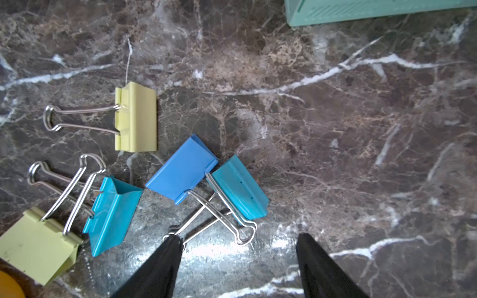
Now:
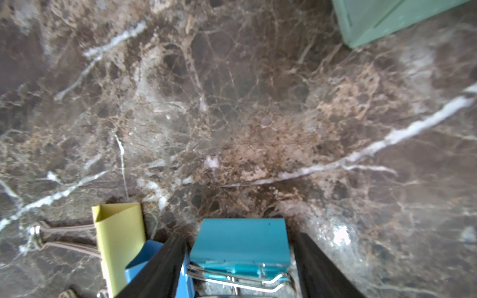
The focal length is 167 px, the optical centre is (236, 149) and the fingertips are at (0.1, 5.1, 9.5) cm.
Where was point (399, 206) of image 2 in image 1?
[303, 122]
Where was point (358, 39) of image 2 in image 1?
[292, 20]
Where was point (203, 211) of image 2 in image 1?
[184, 108]
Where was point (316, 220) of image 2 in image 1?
[258, 124]
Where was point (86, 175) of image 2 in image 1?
[93, 64]
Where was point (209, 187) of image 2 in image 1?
[192, 91]
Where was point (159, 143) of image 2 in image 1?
[162, 53]
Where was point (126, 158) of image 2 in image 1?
[132, 58]
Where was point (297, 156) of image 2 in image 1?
[253, 81]
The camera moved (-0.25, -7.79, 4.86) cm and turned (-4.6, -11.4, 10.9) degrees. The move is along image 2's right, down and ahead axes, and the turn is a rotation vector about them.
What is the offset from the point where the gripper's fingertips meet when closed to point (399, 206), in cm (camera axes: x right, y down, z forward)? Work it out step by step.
Match in image 1: (303, 122)
Lens distortion: small
Corrected for the turn = (303, 122) rotated by (4.6, 11.4, -10.9) degrees = (338, 87)
Shift in y = 87 − 206 = -119 px
Pixels from centre = 87 − 149 = -62 px
Depth = (focal length × move down − pixels from centre × move ahead) ÷ shift = (167 × (-7.79) − (-62) × 4.86) ÷ (-119) = (-1300.93 − (-301.32)) ÷ (-119) = -999.61 ÷ (-119) = 8.4 cm
Right of the camera ≈ 8.2 cm
Down from the camera ≈ 2.7 cm
Offset = (right, down, depth) − fingertips = (8.2, 2.7, 8.4) − (0.1, 5.1, 9.5) = (8.1, -2.4, -1.1) cm
Is that point where the fingertips would close? no
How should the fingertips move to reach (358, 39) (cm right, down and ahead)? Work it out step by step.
Match in image 1: (292, 20)
Lens distortion: small, but non-square pixels can throw off triangulation
Estimated depth ≈ 7.5 cm
Right of the camera ≈ 5.5 cm
Down from the camera ≈ -4.6 cm
Offset = (right, down, depth) − fingertips = (5.5, -4.6, 7.5) − (0.1, 5.1, 9.5) = (5.4, -9.7, -2.0) cm
Is that point where the fingertips would close? no
